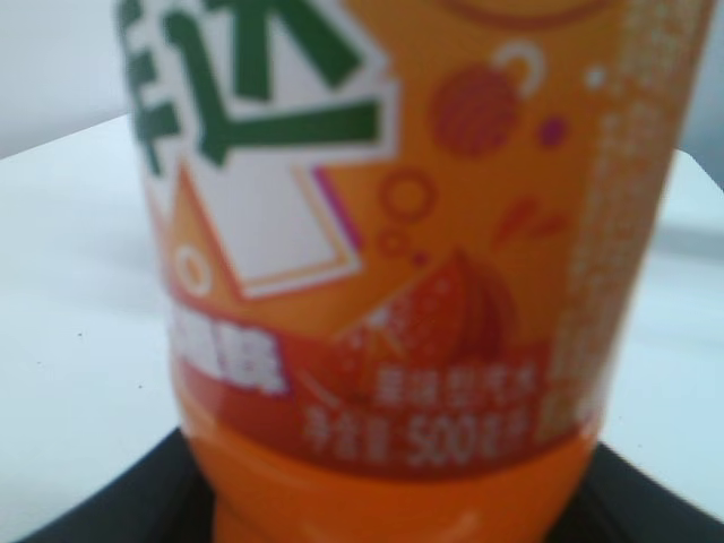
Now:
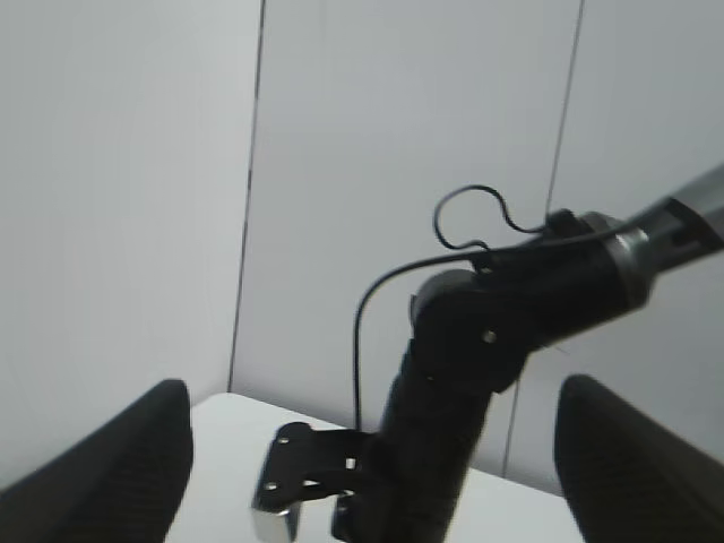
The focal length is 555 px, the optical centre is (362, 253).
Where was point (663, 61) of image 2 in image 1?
out of view
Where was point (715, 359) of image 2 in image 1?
out of view
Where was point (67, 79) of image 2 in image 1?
out of view
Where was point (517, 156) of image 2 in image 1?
out of view
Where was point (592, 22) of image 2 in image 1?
out of view
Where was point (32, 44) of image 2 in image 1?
out of view
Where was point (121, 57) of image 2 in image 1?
out of view
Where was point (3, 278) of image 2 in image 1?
out of view
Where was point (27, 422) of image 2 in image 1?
out of view
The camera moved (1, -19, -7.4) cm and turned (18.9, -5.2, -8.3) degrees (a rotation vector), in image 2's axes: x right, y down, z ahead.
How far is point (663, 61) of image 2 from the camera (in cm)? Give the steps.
In image 1: out of view, so can't triangulate
Depth by eye ≈ 60.1 cm
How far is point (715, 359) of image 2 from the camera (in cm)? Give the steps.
In image 1: out of view, so can't triangulate
Depth by eye ≈ 61.8 cm
